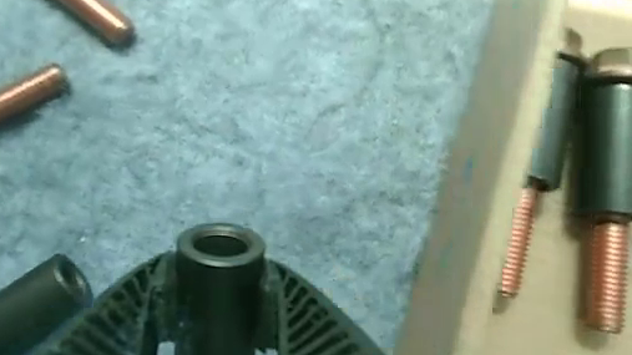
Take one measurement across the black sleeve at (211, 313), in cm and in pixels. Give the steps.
Real size: about 1.8 cm
Opposite edges: (176, 311), (262, 316)
Size in the image = sqrt((262 - 176)^2 + (316 - 311)^2) = 86 px
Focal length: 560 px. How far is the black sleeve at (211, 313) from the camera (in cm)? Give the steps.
Distance from the camera = focal length * real size / size in the image = 560 * 1.8 / 86 = 11.7 cm
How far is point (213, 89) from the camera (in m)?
0.176
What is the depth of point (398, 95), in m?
0.173
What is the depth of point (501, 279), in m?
0.150
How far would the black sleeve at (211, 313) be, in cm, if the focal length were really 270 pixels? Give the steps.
Distance from the camera = focal length * real size / size in the image = 270 * 1.8 / 86 = 5.7 cm
